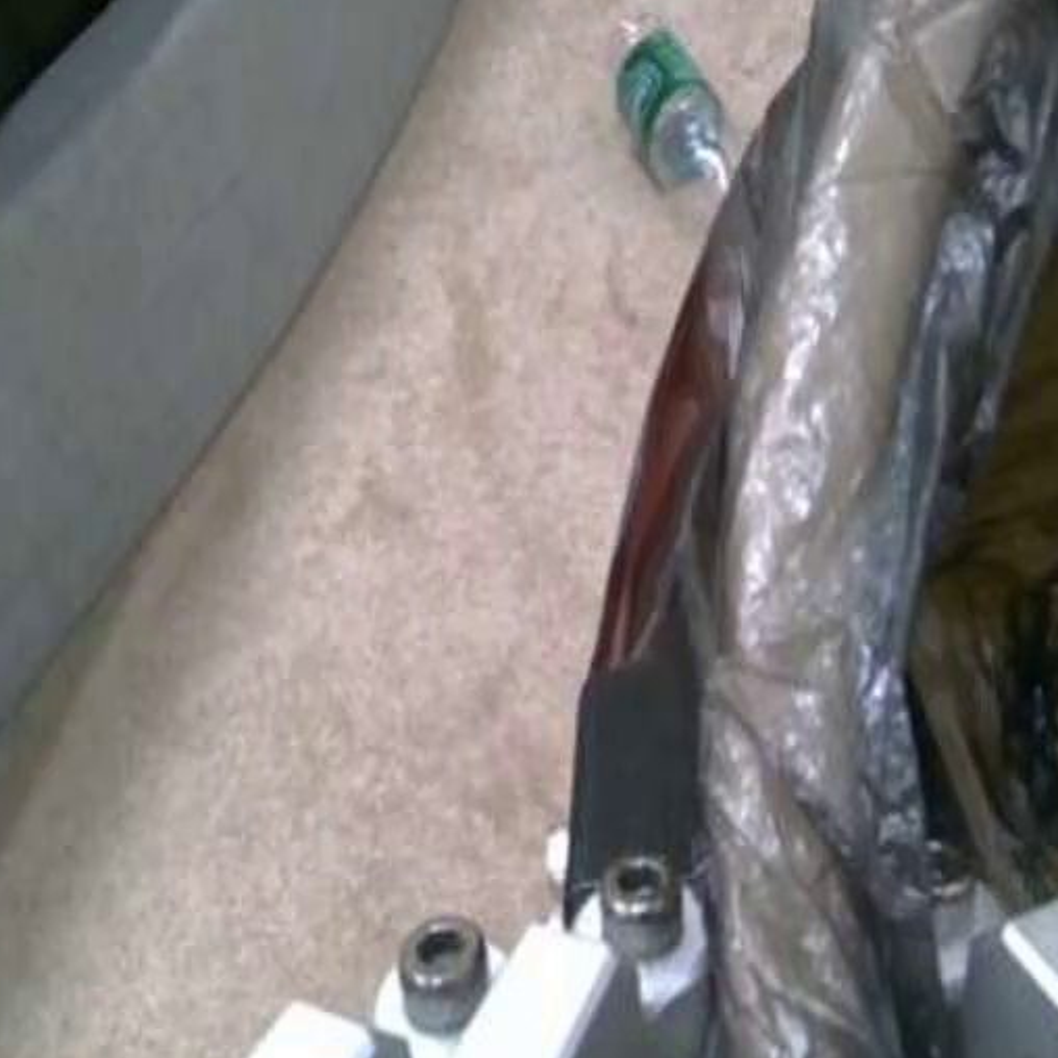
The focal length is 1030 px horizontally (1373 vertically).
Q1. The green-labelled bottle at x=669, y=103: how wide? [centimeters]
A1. 7.3

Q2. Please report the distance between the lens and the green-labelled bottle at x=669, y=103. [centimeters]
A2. 73.4

